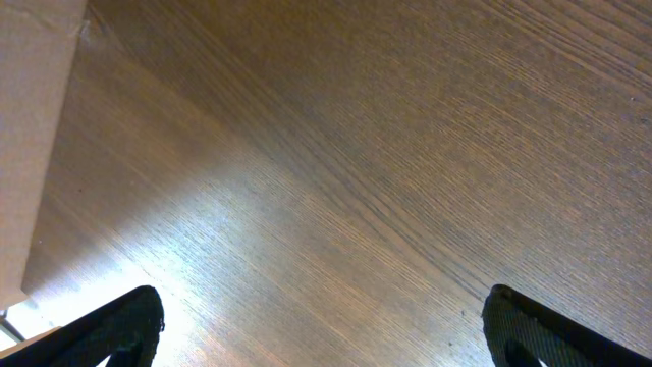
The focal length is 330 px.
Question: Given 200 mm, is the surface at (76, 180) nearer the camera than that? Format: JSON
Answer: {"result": false}

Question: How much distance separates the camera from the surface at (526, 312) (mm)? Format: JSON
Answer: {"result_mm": 76}

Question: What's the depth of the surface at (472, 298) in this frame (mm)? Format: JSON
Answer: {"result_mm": 251}

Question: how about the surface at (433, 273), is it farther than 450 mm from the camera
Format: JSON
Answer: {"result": false}

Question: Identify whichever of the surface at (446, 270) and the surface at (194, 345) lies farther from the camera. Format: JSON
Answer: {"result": "surface at (194, 345)"}

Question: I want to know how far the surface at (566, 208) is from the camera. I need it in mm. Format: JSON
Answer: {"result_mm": 217}

